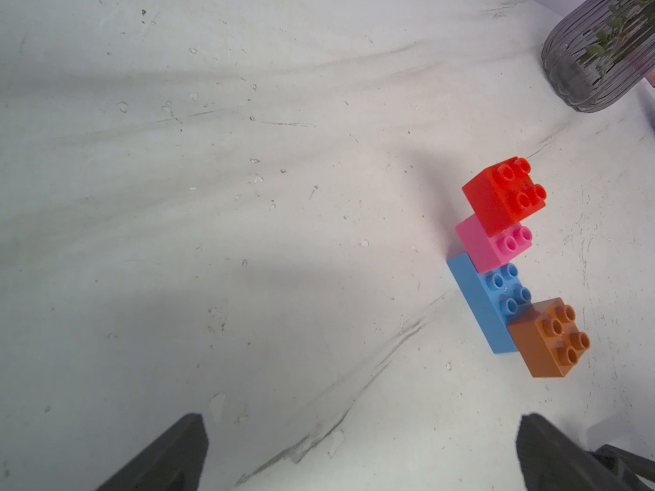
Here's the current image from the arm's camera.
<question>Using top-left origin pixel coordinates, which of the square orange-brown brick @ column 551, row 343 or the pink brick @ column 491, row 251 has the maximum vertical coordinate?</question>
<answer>The square orange-brown brick</answer>
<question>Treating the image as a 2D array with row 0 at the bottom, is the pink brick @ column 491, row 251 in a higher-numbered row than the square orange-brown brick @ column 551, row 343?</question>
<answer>Yes</answer>
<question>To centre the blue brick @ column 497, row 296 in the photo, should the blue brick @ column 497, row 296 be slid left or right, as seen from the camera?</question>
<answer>Left</answer>
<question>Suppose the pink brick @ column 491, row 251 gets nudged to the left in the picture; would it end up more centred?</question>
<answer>Yes</answer>
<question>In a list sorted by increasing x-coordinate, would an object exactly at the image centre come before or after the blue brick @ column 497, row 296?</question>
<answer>Before</answer>
